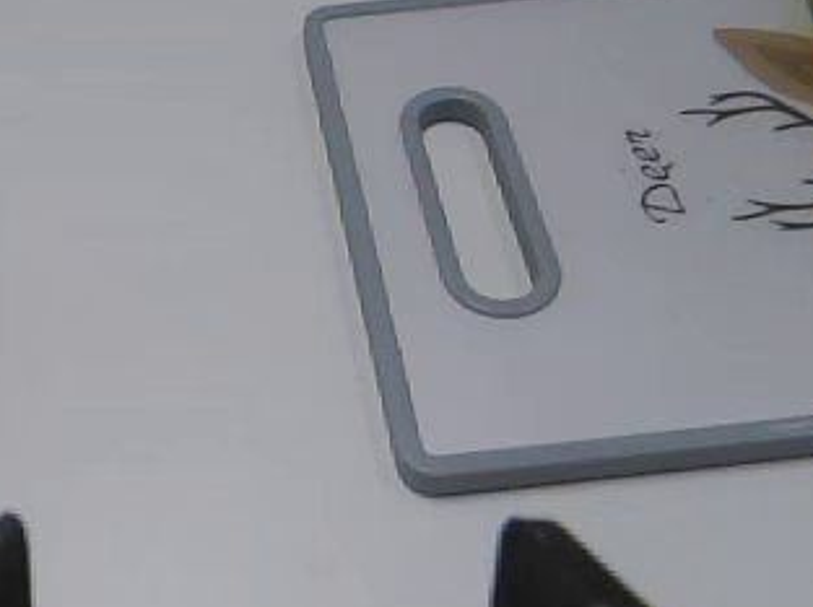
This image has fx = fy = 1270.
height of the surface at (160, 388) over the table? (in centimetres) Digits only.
0.0
